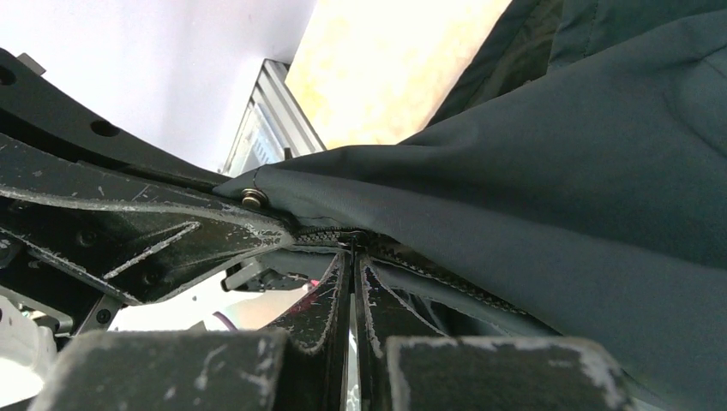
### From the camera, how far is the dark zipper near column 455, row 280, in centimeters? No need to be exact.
It's about 14 cm away.

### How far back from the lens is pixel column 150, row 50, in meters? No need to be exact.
Around 0.48 m.

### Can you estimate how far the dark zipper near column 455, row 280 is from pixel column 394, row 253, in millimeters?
approx 26 mm

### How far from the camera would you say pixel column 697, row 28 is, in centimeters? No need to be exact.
Somewhere near 19 cm.

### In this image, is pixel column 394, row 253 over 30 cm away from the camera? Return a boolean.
false

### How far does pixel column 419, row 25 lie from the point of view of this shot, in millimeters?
About 351 mm from the camera.

